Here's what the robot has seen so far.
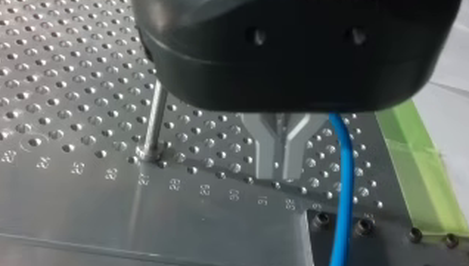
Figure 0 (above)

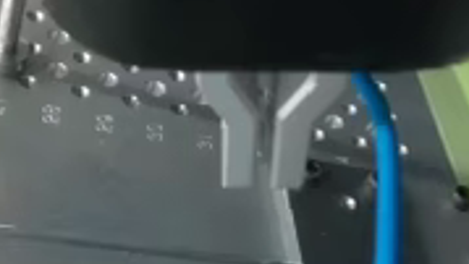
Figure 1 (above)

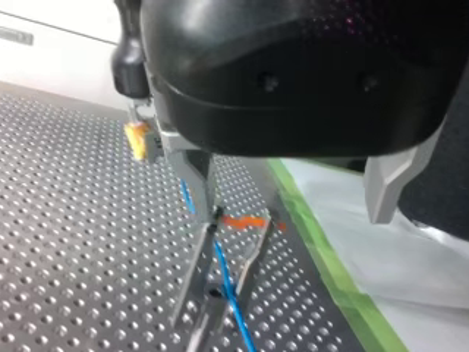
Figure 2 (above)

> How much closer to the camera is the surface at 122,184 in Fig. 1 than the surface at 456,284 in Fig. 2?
31.5 cm
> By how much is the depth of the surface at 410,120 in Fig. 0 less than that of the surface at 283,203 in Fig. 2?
22.1 cm
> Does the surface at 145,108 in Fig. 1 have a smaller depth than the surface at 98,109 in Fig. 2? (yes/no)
yes
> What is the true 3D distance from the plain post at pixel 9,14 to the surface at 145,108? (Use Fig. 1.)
6.3 cm
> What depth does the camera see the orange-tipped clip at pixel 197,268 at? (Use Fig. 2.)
18.6 cm
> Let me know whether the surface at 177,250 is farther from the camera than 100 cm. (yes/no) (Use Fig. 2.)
no
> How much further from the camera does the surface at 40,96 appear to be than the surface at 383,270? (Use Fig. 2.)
18.8 cm
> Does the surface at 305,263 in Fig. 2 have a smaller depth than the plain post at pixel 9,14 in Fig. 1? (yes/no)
no
